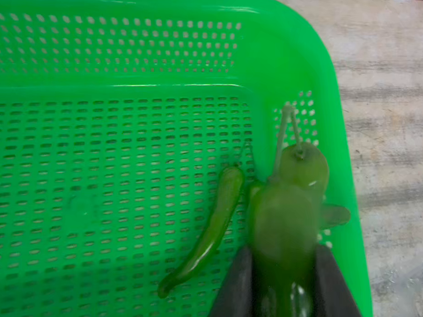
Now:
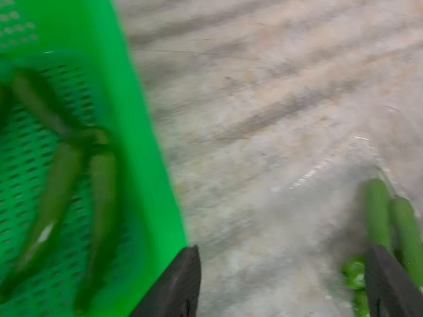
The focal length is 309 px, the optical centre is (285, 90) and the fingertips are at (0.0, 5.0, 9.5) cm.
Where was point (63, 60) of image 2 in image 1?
[237, 93]
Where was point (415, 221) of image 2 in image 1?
out of view
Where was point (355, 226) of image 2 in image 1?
out of view
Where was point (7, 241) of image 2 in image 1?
[170, 241]
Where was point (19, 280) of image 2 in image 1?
[177, 282]
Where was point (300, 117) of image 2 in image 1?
[409, 207]
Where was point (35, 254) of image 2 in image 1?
[197, 266]
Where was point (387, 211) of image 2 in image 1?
out of view
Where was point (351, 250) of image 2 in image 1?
out of view
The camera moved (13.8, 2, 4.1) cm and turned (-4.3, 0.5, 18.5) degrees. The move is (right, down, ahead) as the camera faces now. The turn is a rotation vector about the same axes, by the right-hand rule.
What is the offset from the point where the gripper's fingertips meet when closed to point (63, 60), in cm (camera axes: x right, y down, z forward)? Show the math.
Same point in image 1: (237, 93)
Lens distortion: small
With the camera's turn undone = (237, 93) rotated by (4.3, -0.5, -18.5) degrees = (234, 86)
Shift in x = 234 − 63 = 171 px
Pixels from centre = 234 − 285 = -51 px
Depth = (focal length × move right − pixels from centre × move ahead) / shift = (309 × 13.8 − (-51) × 4.1) / 171 = (4264.2 − (-209.1)) / 171 = 4473.3 / 171 = 26.2 cm
Right of the camera = (x − centre x) × depth / focal length = (63 − 285) × 26.2 / 309 = -18.8 cm
Down from the camera = (y − centre y) × depth / focal length = (60 − 90) × 26.2 / 309 = -2.5 cm
Offset = (right, down, depth) − fingertips = (-18.8, -2.5, 26.2) − (0.0, 5.0, 9.5) = (-18.8, -7.5, 16.7) cm
Would closing now pinch that exact spot? no
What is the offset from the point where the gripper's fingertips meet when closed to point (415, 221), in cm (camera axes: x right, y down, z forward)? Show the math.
Same point in image 1: out of view, so can't triangulate
Depth by eye ≈ 24.5 cm
Right of the camera ≈ 10.3 cm
Down from the camera ≈ 9.7 cm
Offset = (right, down, depth) − fingertips = (10.3, 9.7, 24.5) − (0.0, 5.0, 9.5) = (10.3, 4.7, 15.0) cm
Would closing now pinch that exact spot? no
